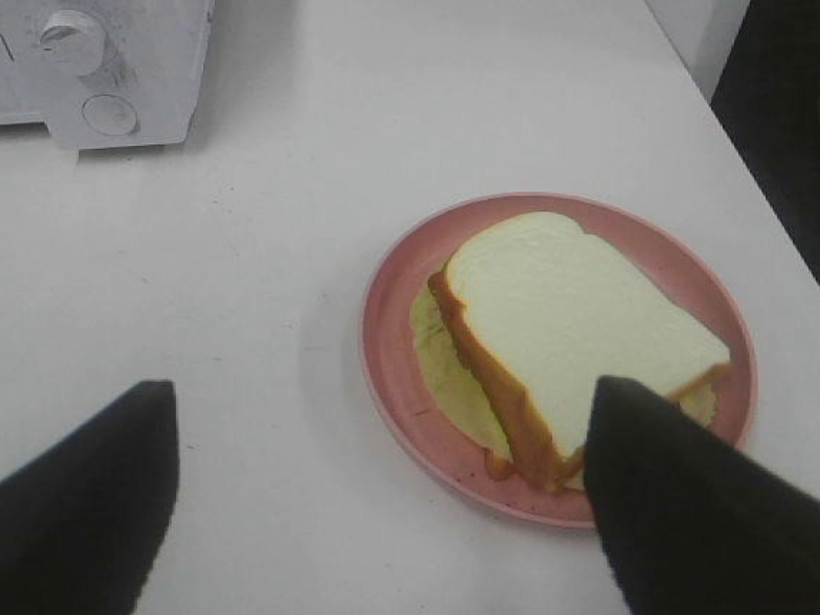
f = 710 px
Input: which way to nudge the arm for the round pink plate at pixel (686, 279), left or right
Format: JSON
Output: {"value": "right"}
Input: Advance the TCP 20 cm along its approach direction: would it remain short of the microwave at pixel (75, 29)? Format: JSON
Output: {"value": true}
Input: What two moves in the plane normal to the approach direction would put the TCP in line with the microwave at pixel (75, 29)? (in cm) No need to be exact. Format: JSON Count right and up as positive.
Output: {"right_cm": -18, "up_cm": 4}
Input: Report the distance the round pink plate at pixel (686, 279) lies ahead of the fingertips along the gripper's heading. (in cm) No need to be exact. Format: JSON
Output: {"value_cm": 28}
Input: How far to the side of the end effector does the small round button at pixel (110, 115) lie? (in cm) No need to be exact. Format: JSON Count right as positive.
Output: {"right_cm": -18}
